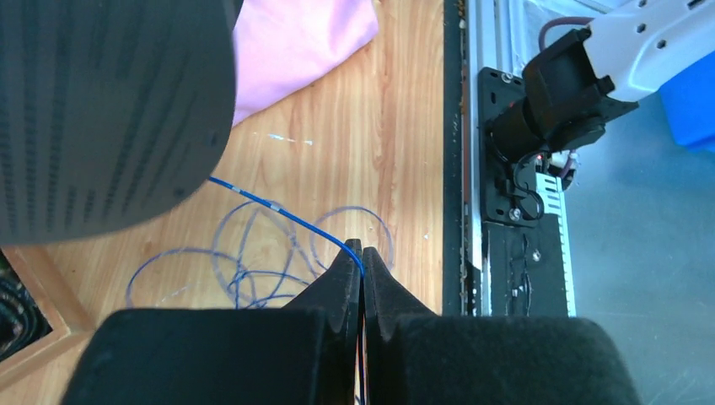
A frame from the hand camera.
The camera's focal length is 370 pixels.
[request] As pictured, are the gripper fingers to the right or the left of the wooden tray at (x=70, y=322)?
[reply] right
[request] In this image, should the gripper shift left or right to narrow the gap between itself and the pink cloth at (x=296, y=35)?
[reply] left
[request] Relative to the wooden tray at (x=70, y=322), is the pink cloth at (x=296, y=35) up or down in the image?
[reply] up
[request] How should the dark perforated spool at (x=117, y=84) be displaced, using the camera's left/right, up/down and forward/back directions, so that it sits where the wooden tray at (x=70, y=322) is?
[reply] left 133mm, down 97mm and forward 152mm
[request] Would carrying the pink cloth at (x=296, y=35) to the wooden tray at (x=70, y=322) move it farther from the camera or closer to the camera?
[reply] closer
